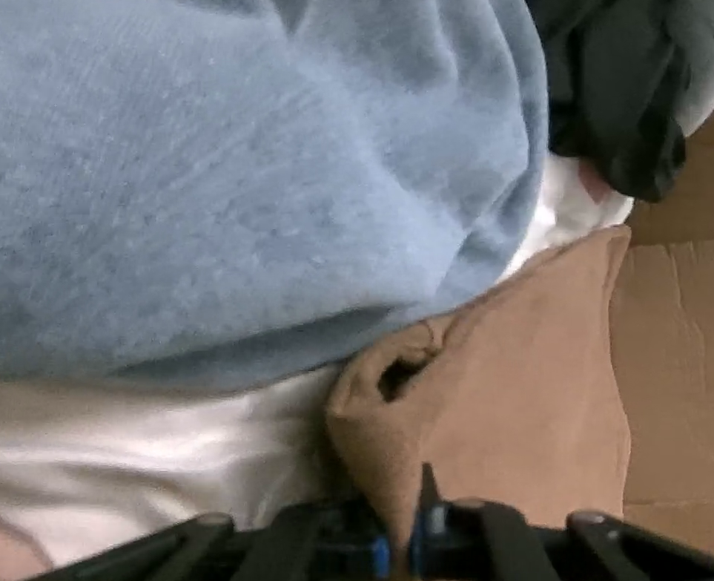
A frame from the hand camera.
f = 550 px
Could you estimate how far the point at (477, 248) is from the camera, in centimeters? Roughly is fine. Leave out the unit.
19

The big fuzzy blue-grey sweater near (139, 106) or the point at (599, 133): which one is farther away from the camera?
point at (599, 133)

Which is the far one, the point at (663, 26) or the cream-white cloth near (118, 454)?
point at (663, 26)

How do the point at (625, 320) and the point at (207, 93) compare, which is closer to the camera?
point at (207, 93)

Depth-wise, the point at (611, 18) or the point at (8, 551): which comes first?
point at (8, 551)

